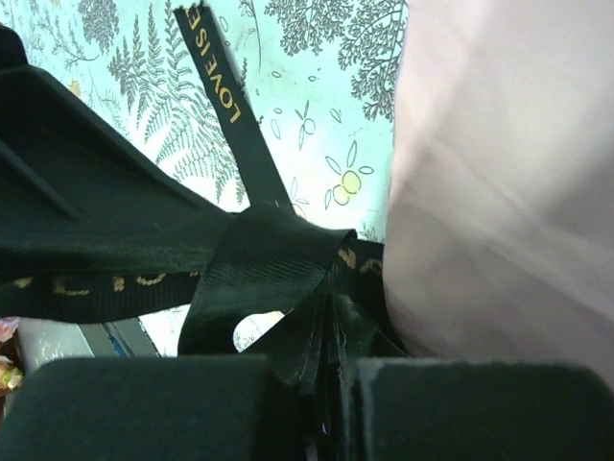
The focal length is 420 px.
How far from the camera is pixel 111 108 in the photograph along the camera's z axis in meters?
0.298

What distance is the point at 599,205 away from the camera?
0.366 ft

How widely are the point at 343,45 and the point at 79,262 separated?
4.79 inches

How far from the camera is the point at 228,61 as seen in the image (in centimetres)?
20.6

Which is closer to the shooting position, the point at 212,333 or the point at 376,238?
the point at 212,333

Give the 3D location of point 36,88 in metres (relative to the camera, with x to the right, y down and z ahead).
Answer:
(-0.073, -0.038, 0.116)

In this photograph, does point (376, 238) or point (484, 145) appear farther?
point (376, 238)

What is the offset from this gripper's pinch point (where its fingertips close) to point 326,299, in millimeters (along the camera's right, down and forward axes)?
(-2, 0, -30)

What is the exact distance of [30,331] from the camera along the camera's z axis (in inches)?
23.88

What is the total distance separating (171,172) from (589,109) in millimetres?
222

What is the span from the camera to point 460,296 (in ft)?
0.474

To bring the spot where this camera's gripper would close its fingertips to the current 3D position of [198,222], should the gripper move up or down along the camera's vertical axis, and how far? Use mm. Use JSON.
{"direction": "up", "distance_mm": 22}

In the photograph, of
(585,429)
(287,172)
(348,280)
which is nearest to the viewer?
(585,429)

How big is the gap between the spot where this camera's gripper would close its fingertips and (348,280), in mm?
12

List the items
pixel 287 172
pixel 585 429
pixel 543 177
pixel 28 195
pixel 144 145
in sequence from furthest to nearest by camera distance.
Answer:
pixel 144 145 > pixel 287 172 > pixel 543 177 > pixel 28 195 > pixel 585 429

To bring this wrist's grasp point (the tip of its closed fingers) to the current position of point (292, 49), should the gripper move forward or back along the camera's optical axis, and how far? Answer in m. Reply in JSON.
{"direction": "forward", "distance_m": 0.028}

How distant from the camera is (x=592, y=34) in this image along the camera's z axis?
0.344 feet

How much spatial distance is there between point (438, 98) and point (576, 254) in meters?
0.065

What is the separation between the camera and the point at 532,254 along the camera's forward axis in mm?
126

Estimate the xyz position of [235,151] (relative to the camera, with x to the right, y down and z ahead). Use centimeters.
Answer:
(-3.6, -4.0, 21.5)

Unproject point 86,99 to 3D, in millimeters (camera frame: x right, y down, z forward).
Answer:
(-167, -99, 323)

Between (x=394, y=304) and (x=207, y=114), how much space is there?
0.142 meters

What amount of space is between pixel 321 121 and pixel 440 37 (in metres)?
0.058

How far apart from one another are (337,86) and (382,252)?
0.223 feet

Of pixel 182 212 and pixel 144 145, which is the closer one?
pixel 182 212

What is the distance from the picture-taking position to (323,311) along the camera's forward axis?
108mm

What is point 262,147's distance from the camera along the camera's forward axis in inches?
7.92
